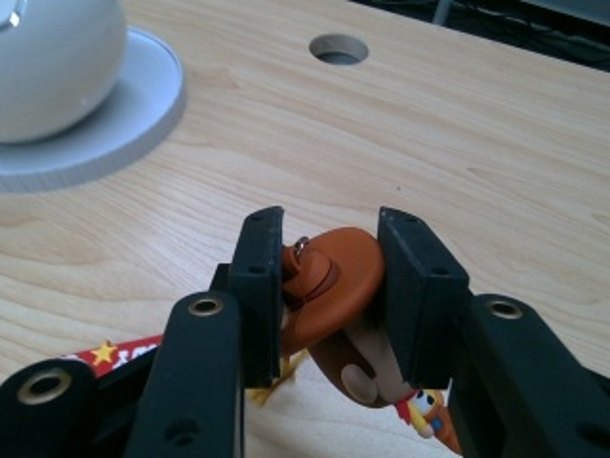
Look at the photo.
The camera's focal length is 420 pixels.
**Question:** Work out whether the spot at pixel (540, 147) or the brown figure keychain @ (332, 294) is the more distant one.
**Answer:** spot at pixel (540, 147)

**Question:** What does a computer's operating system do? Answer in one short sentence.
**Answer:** It manages the computer's hardware and lets other programs run.

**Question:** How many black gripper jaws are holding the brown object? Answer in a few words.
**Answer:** Two jaws

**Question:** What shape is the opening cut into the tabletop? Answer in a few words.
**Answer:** Round

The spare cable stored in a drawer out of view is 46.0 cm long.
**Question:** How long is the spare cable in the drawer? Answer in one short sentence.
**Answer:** The spare cable is 46.0 cm long.

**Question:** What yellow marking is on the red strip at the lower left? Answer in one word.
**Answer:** Star

